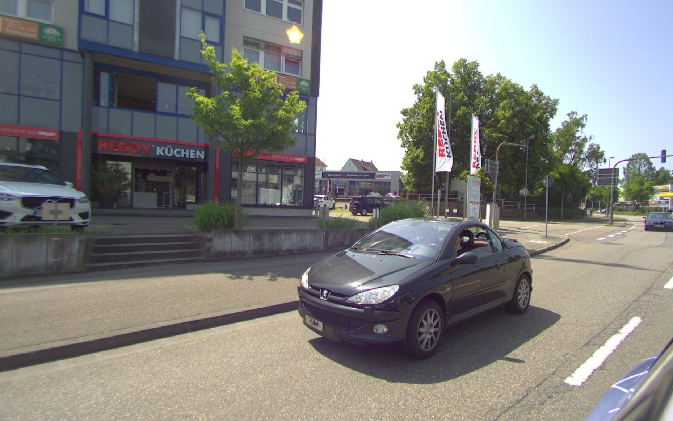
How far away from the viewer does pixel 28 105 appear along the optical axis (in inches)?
636

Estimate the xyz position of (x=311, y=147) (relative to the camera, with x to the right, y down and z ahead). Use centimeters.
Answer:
(-158, -381, 2248)

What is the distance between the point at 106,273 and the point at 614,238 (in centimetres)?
2195

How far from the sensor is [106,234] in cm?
908

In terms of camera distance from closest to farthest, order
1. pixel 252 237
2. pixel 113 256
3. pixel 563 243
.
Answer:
pixel 113 256 < pixel 252 237 < pixel 563 243

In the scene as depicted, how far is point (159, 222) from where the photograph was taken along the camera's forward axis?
1481cm

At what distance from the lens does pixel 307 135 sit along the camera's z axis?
879 inches

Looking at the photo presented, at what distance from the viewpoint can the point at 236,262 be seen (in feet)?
28.3

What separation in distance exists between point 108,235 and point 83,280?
2.78 meters

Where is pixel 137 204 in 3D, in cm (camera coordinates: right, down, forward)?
(-1251, -35, 2254)

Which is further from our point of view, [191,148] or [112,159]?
[112,159]

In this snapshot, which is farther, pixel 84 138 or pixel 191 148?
pixel 191 148

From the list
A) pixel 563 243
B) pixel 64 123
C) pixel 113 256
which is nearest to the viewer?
pixel 113 256

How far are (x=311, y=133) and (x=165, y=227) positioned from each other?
12.1 metres

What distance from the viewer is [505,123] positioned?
145 ft

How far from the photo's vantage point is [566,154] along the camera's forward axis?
175ft

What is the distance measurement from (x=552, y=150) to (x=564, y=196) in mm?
6305

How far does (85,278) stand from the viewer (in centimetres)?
661

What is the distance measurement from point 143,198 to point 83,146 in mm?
6996

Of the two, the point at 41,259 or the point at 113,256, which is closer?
the point at 41,259

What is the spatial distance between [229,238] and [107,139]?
12.6m

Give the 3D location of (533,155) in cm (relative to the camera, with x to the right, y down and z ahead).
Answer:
(2518, -671, 4611)

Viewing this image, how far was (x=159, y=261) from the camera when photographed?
8029mm
